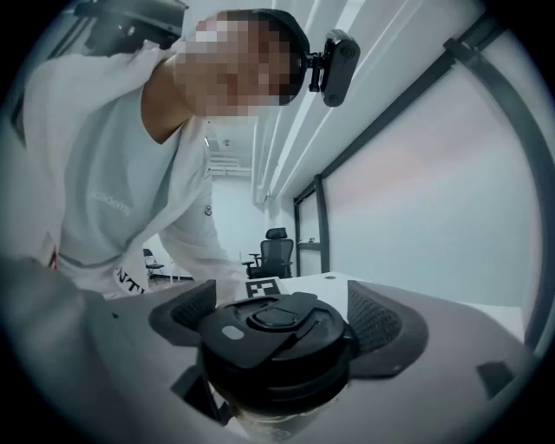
> camera to the point at (x=340, y=153) longer than camera to the point at (x=293, y=146)?
no
> Which of the point at (x=337, y=270) or the point at (x=371, y=196) is the shorter distance from the camera?
the point at (x=371, y=196)
> What distance is the point at (x=341, y=239) from the camera at?
1.28 m
> What's the range from the camera to the point at (x=246, y=196)?
3.28 m
> Tell me how far into the scene the point at (x=271, y=211) sits, measured from the camera.
3.03 m
